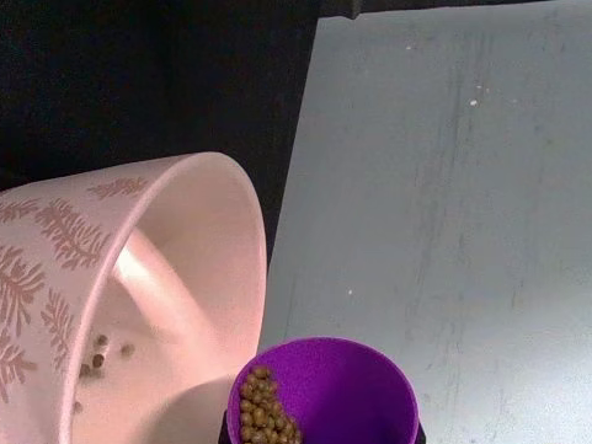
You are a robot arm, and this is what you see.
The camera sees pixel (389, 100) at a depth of 31.2 inches.
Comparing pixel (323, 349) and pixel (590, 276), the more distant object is pixel (590, 276).
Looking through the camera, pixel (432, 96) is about 30.6 inches away.
